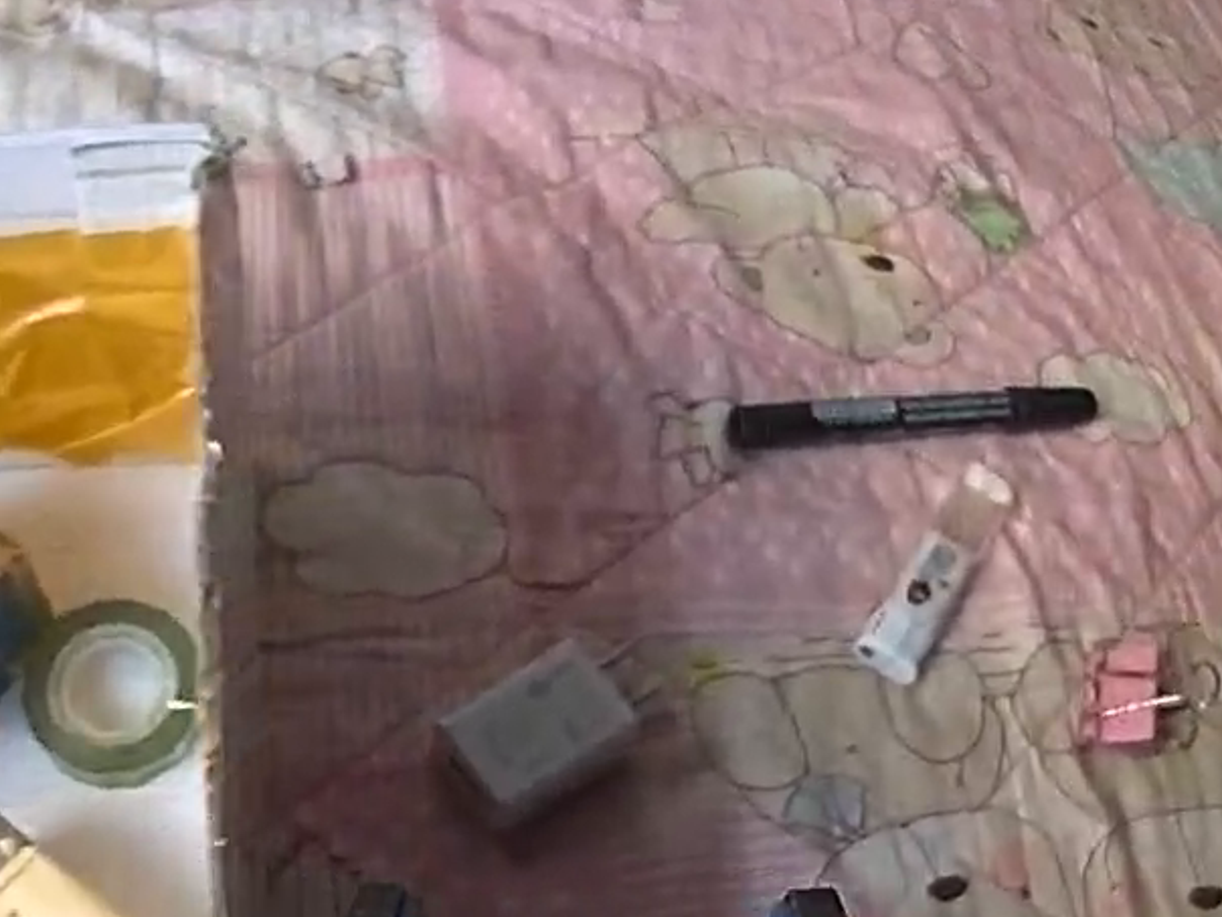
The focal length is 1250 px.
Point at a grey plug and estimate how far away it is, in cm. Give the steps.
Location: (539, 739)
Edge pixels: (458, 789), (620, 686)
Size in the image = √((620 - 458)² + (789 - 686)²) = 192 px
Physical size ≈ 4.7 cm
Distance = focal length × physical size / size in the image = 1250 × 4.7 / 192 = 30.6 cm
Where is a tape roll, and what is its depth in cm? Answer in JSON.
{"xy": [124, 689], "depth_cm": 29.7}
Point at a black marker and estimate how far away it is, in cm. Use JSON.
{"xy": [909, 415], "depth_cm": 37.8}
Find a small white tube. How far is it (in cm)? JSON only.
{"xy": [933, 608], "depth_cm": 34.7}
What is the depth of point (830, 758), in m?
0.33
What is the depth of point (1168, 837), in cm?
33.2
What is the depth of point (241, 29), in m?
0.44
